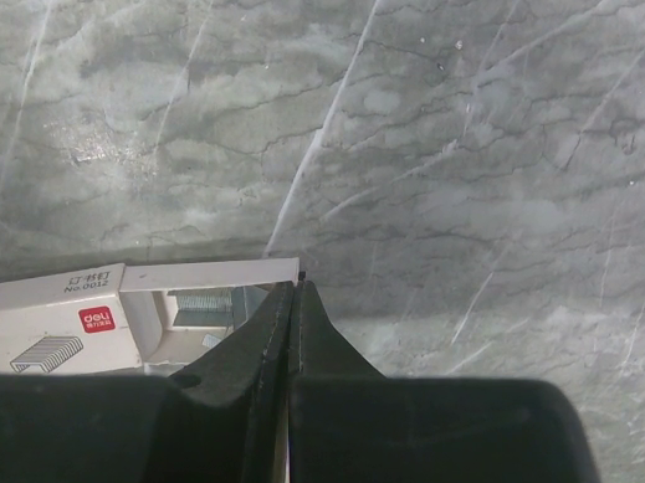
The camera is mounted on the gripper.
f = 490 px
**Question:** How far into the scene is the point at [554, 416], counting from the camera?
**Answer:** It's about 1.3in away.

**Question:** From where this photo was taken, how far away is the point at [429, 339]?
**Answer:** About 7.0in from the camera.

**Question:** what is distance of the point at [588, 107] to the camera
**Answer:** About 5.7in from the camera.

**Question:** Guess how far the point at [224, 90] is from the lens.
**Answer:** Depth: 5.2in.

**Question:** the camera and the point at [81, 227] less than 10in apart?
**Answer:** Yes.

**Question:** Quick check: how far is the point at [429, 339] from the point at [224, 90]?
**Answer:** The distance is about 4.4in.

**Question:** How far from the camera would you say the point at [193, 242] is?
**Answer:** Close to 5.9in.

